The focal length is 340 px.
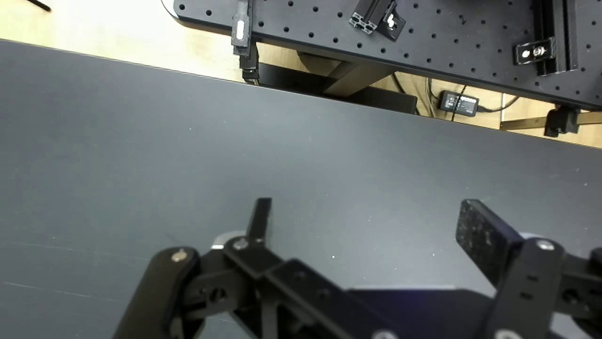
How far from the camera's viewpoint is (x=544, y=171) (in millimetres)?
494

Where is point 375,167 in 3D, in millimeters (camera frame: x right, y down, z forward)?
(98, -5, 469)

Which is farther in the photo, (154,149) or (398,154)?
(398,154)

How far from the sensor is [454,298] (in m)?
0.093

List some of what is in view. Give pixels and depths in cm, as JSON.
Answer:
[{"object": "perforated black base plate", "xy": [423, 52], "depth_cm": 42.8}]

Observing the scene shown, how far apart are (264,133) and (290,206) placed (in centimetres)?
10.3

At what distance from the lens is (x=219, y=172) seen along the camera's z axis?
450mm

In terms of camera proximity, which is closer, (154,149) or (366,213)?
(154,149)

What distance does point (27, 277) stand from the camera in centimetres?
44.0

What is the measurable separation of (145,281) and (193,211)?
369mm

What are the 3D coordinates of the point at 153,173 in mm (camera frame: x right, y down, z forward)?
(-191, 3, 442)

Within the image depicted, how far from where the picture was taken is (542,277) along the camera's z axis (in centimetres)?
9.2

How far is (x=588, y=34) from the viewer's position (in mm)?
452

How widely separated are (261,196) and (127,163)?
0.571 ft

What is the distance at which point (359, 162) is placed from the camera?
466 mm

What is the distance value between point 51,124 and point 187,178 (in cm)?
17.5

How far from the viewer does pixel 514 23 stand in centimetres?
44.0
